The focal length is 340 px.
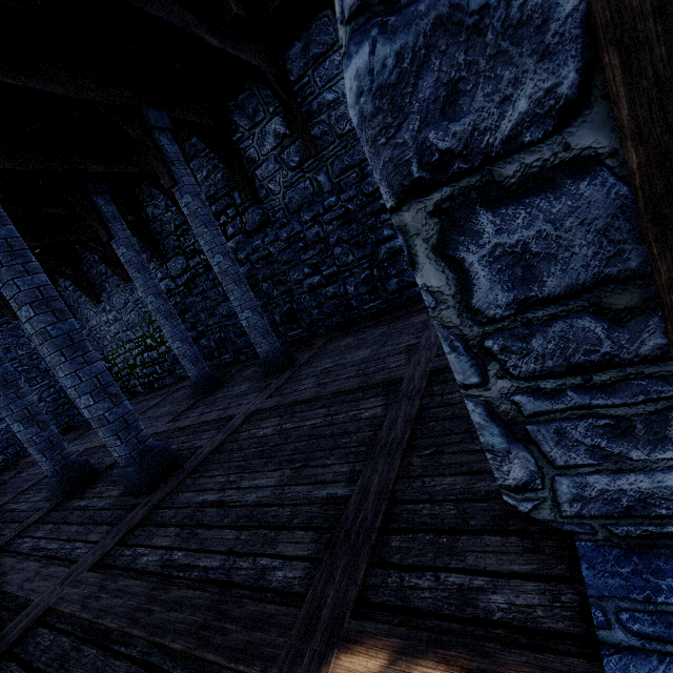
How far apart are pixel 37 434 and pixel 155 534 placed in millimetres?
3822

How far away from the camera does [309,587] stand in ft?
6.59

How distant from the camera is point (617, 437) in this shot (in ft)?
4.14

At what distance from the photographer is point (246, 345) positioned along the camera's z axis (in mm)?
9984

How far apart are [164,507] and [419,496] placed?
9.95ft

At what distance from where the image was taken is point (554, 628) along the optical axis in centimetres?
135

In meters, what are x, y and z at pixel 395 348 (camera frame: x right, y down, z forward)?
(0.94, 0.19, 5.31)

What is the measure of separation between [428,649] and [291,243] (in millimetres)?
7888

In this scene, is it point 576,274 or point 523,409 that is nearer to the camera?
point 576,274

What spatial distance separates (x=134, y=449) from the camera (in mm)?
4395

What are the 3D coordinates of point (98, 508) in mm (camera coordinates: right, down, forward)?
(-3254, 2349, 4598)

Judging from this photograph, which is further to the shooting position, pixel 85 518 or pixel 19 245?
pixel 85 518

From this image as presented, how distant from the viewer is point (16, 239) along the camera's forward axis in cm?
396

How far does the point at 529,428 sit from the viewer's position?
54.4 inches

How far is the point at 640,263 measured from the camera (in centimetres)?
104

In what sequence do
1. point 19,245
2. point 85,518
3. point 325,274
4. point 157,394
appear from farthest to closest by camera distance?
1. point 157,394
2. point 325,274
3. point 85,518
4. point 19,245

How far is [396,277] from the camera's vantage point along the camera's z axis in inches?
293

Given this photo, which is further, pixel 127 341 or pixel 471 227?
pixel 127 341

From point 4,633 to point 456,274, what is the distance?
454cm

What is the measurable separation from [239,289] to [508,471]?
20.3 feet

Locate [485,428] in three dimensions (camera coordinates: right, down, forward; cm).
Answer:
(67, 41, 151)

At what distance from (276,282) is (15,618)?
283 inches

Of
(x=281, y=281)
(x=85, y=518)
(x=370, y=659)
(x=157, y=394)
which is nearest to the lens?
(x=370, y=659)
